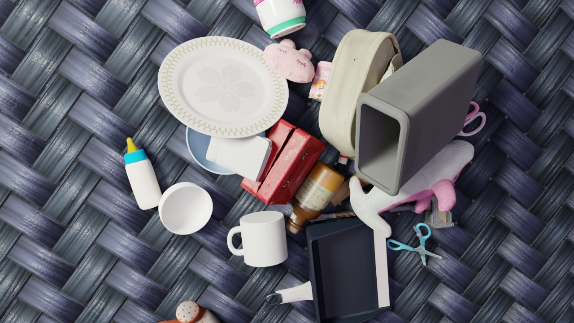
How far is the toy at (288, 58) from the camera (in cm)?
80.8
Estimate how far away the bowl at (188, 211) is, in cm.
83.4
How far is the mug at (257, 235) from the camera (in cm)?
84.9
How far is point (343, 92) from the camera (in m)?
0.723
